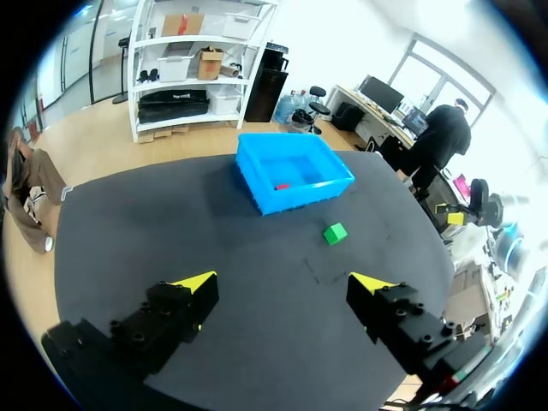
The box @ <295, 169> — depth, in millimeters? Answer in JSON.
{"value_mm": 439}

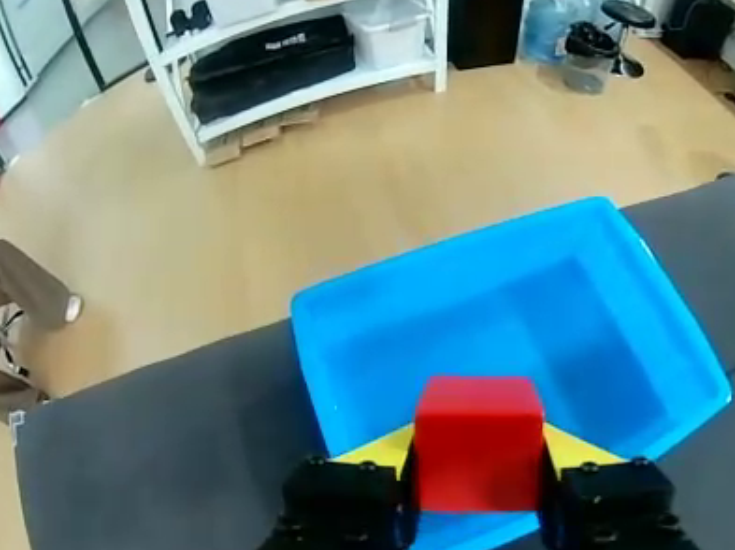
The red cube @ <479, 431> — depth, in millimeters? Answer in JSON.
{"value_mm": 91}

